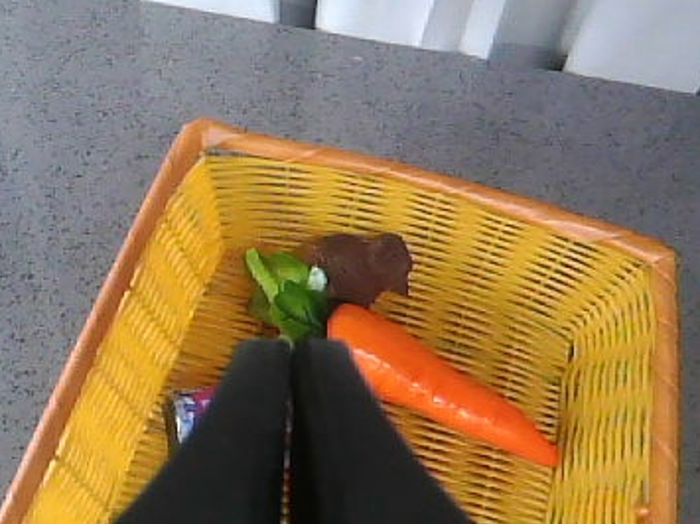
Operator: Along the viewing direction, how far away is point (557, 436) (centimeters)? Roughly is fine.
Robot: approx. 54 centimeters
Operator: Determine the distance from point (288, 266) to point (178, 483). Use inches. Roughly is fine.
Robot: approx. 17 inches
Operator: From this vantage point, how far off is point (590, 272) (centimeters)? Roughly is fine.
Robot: approx. 55 centimeters
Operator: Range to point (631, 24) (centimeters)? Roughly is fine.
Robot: approx. 65 centimeters
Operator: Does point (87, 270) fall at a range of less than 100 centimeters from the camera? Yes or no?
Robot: yes
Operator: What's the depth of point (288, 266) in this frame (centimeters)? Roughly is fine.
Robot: approx. 52 centimeters
